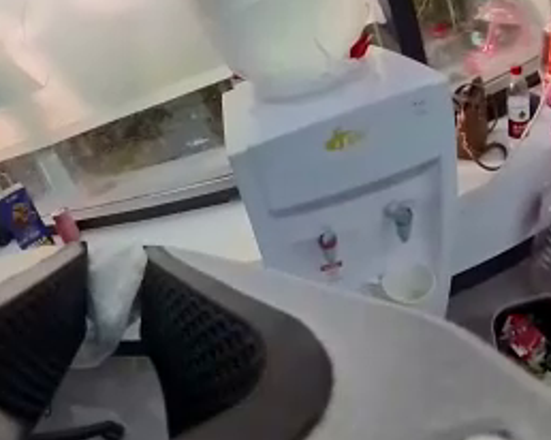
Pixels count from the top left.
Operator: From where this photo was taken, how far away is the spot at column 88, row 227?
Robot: 1.158 m
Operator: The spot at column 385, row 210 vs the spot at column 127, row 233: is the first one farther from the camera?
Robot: no
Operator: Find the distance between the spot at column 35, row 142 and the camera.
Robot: 0.974 m
